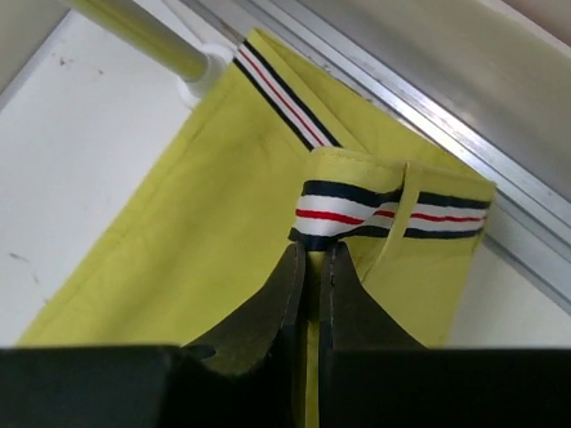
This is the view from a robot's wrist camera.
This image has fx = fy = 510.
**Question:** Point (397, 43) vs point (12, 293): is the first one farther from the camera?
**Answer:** no

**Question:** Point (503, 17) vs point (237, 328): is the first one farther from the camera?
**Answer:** yes

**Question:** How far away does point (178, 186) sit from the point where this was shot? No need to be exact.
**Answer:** 16 in

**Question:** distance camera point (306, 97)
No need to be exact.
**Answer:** 15 in

